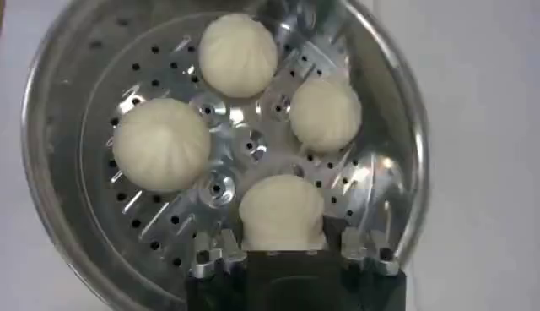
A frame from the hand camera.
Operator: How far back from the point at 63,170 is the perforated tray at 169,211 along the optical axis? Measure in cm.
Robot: 4.2 cm.
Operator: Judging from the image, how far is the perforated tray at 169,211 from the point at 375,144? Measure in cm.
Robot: 20.3 cm.
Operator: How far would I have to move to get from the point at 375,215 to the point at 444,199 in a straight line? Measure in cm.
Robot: 19.2 cm.
